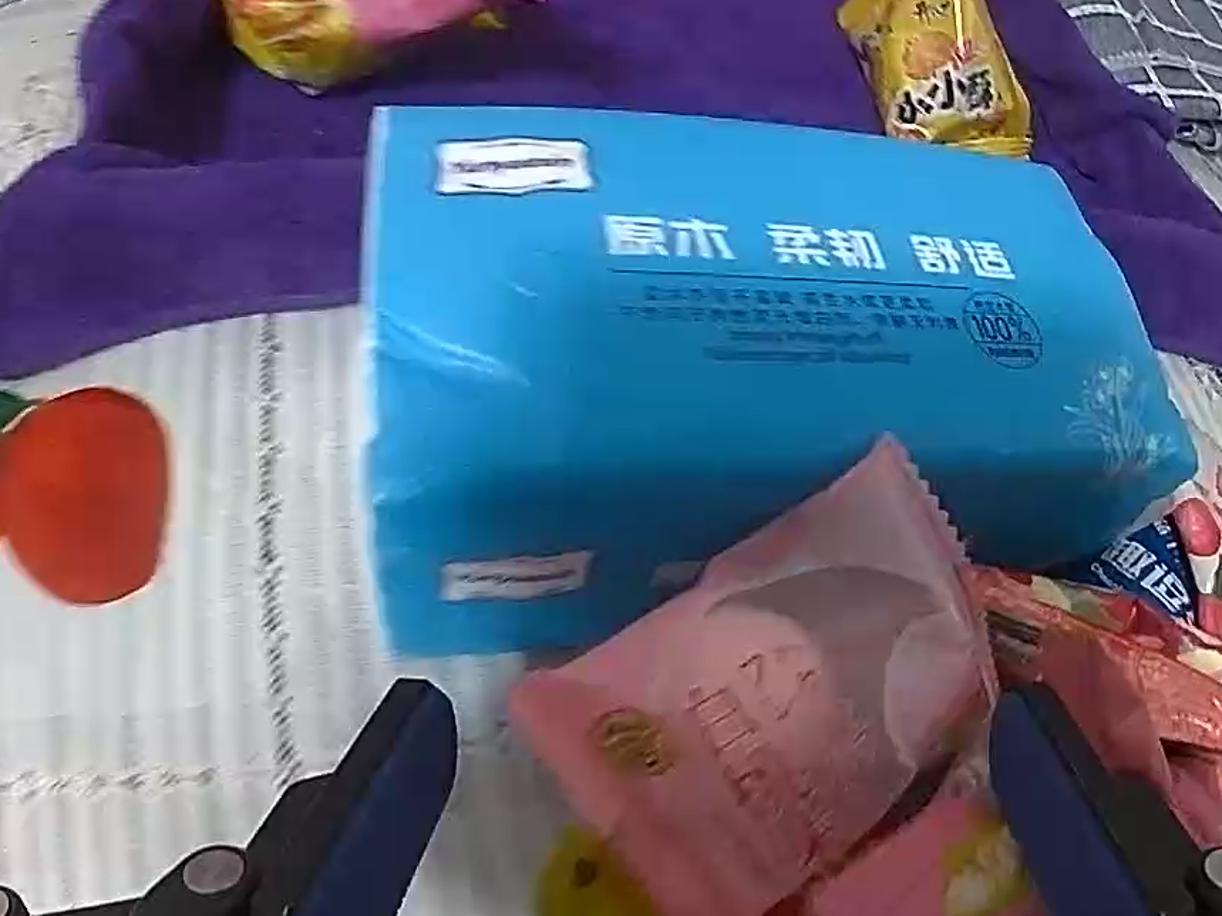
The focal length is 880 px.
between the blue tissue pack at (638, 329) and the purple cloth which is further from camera The purple cloth is farther.
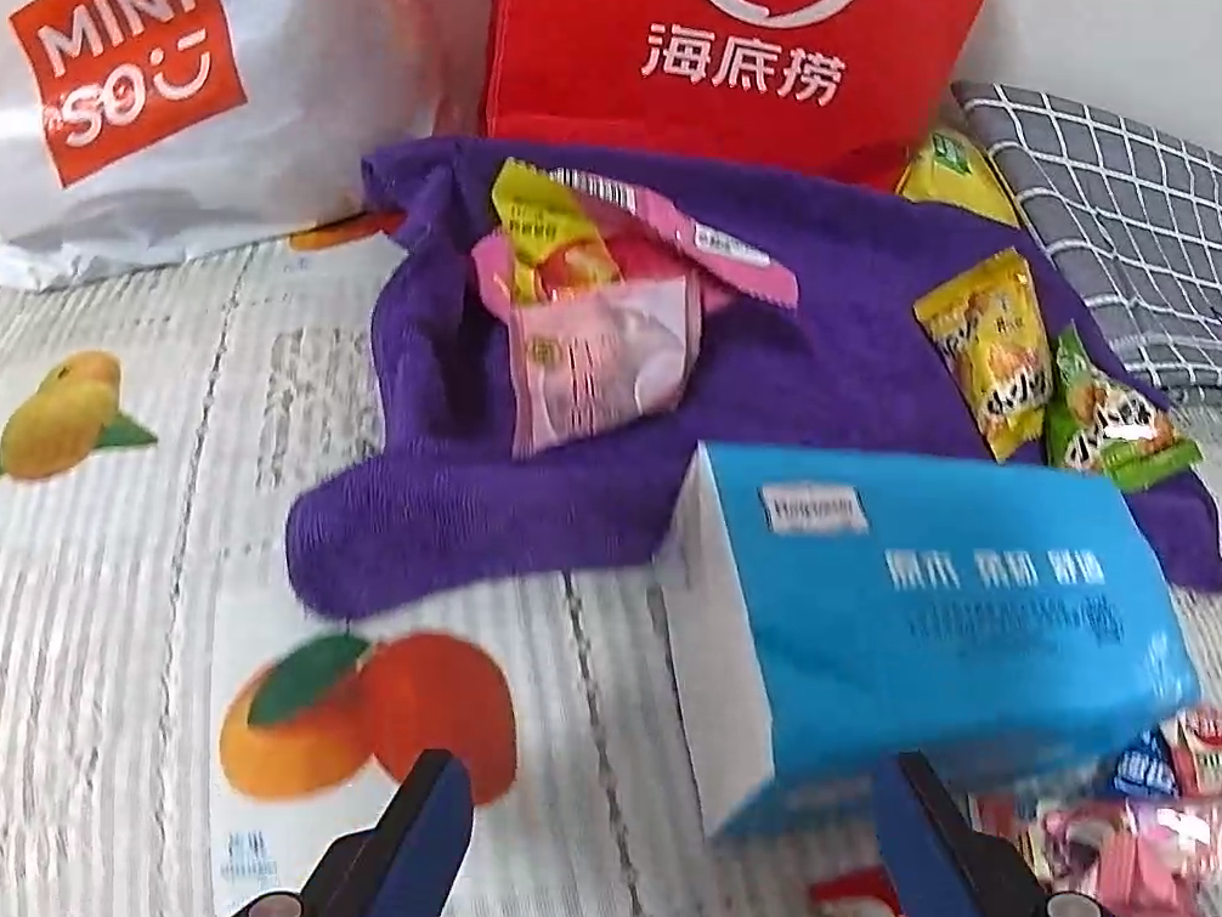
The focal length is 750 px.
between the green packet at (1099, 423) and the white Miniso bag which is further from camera The green packet is farther.
